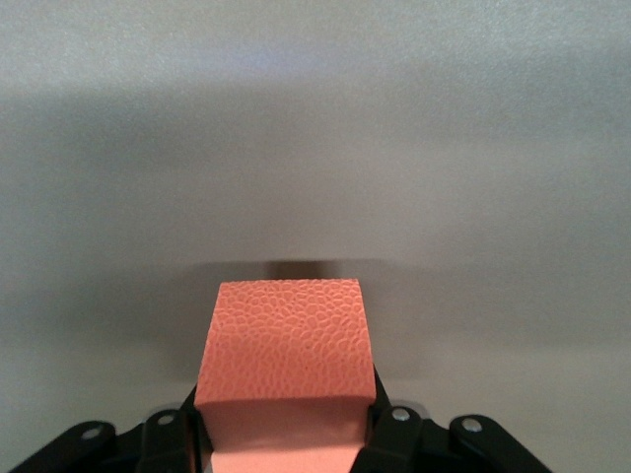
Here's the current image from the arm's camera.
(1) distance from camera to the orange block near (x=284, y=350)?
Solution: 12.6cm
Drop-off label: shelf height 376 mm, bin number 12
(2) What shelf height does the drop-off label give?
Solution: 376 mm
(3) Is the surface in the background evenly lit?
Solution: No, it has lighter areas and soft darker bands across it.
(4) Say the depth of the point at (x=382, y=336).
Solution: 21.0cm
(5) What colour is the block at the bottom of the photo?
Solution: The block is a coral orange colour.
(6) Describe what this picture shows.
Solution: A coral-orange block with a pebbled texture sits between black gripper parts in front of a plain, slightly shiny grey surface.
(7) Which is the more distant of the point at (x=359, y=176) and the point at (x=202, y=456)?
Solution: the point at (x=359, y=176)
